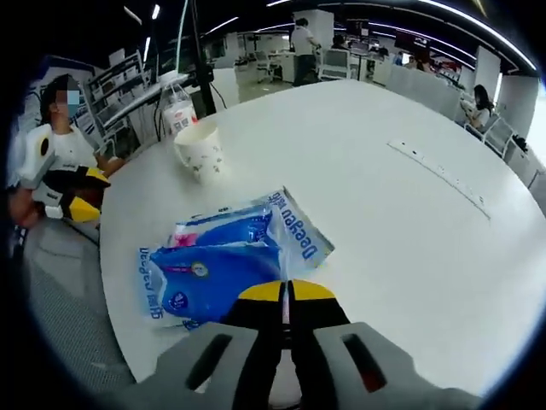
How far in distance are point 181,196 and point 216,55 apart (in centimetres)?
525.8

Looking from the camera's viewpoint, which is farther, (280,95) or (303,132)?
(280,95)

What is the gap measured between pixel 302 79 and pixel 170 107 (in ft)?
12.03

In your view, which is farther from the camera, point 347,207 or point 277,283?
point 347,207

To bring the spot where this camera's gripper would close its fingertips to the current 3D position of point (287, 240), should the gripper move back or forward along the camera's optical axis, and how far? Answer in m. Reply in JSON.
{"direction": "forward", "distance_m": 0.055}

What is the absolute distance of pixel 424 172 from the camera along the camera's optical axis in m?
0.26

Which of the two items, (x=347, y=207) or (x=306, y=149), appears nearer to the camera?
(x=347, y=207)

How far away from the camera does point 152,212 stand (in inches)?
9.34

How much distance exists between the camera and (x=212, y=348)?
0.151 ft

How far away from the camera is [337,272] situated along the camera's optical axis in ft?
0.54

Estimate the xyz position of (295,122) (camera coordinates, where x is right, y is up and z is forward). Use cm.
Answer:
(3.4, 17.8, 38.8)

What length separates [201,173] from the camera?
0.811ft

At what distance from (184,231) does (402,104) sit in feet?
2.64

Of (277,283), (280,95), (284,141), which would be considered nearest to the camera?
(277,283)

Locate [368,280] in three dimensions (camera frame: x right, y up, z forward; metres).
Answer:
(0.089, -0.082, 0.155)

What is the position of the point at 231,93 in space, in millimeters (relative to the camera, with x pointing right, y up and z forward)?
(-539, 1167, 1681)

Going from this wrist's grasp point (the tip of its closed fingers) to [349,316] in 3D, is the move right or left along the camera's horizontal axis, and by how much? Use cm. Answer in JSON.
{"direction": "right", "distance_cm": 5.3}

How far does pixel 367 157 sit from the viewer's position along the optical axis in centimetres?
28.8

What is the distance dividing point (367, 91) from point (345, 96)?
0.576 feet

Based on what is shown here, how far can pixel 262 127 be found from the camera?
38.0 cm

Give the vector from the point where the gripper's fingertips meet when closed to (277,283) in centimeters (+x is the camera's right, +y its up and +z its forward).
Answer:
(-1.3, 0.4, -2.4)

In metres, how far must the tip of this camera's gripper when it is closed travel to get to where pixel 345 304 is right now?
0.07

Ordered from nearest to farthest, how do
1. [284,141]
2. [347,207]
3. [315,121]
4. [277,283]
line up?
[277,283], [347,207], [284,141], [315,121]

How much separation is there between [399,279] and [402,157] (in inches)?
9.54

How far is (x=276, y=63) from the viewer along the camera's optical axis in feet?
11.10

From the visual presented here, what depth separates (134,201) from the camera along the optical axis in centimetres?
25.8

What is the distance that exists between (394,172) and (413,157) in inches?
3.59
